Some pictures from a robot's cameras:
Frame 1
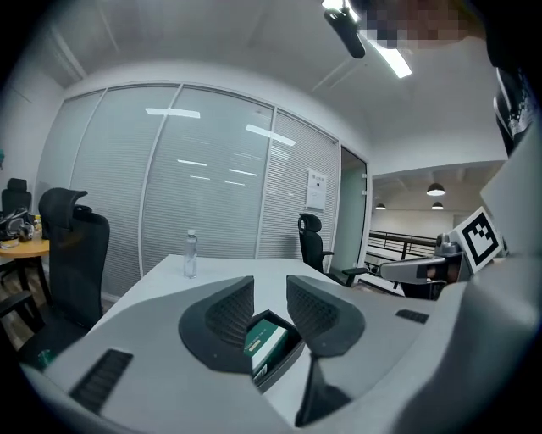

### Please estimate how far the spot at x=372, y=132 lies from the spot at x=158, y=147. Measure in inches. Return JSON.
{"result_in": 143.6}

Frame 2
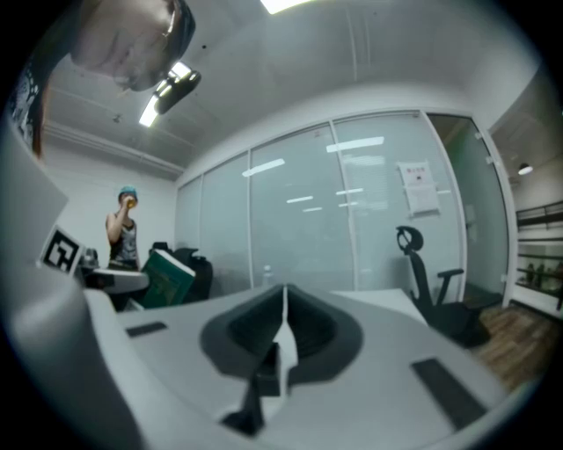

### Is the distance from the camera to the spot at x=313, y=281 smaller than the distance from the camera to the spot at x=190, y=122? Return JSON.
{"result": true}

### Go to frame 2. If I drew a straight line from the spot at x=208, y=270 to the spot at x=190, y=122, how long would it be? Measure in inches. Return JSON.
{"result_in": 126.0}

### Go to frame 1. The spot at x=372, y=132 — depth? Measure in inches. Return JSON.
{"result_in": 80.6}

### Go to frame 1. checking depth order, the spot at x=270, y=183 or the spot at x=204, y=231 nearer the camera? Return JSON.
{"result": "spot at x=204, y=231"}

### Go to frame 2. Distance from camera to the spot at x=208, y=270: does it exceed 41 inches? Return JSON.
{"result": false}

